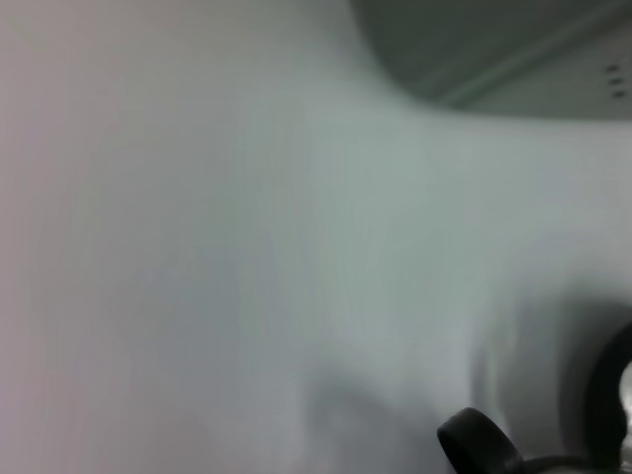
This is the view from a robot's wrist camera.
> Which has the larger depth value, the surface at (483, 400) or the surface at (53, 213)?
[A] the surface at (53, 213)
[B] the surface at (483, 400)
B
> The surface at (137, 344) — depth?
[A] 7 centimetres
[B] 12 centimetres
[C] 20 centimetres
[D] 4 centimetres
C
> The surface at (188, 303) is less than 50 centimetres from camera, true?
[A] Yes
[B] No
A
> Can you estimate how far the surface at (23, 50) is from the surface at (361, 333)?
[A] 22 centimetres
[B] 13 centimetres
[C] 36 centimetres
B
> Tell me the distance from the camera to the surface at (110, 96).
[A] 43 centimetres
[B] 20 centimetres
B
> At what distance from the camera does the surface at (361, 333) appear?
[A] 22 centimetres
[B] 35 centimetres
A
